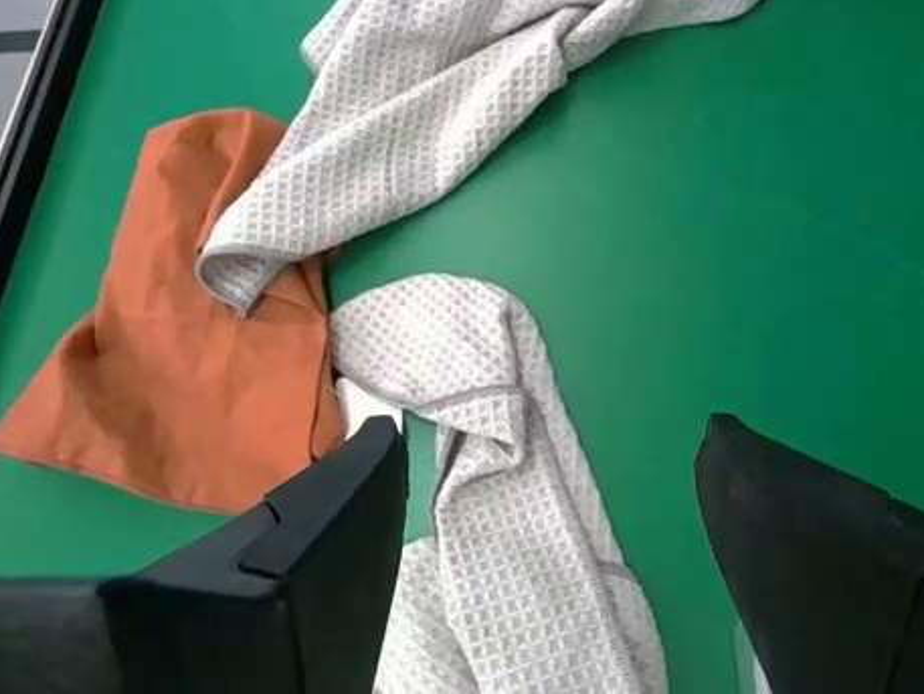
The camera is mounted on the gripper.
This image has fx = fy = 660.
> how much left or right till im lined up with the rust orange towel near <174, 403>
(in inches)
Maybe 8 in to the left.
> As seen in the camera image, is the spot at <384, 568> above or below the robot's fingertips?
The spot at <384, 568> appears below the robot's fingertips in the camera image.
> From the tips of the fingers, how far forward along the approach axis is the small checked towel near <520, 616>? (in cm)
Around 14 cm to go.
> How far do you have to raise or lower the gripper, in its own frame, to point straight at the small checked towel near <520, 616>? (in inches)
You'd move 6 in down.
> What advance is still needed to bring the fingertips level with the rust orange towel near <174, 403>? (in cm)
25 cm more.
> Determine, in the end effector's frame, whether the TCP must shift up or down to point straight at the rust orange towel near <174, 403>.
The gripper should go down.
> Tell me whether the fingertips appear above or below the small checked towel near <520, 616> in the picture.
In the picture, the fingertips are above the small checked towel near <520, 616>.
